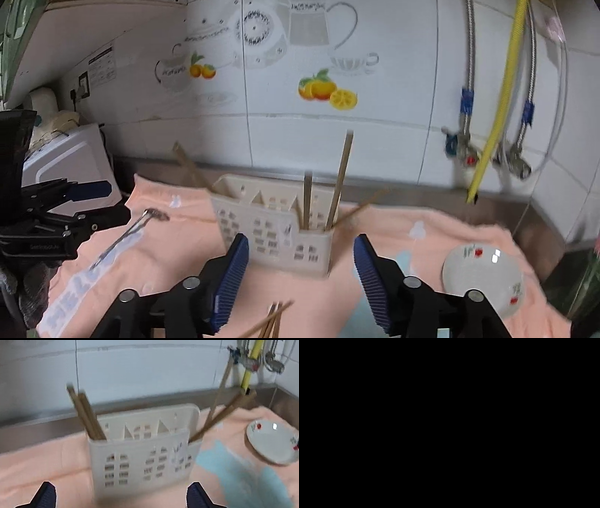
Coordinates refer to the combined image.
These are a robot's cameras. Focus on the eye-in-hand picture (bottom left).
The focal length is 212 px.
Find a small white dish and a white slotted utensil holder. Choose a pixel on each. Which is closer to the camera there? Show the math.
Small white dish: at (273, 444), depth ≈ 48.3 cm
White slotted utensil holder: at (143, 455), depth ≈ 30.6 cm
Compare the depths: 30.6 < 48.3
Closer to the camera: white slotted utensil holder
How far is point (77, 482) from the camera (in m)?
0.39
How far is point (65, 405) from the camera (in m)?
0.39
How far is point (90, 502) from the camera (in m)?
0.36
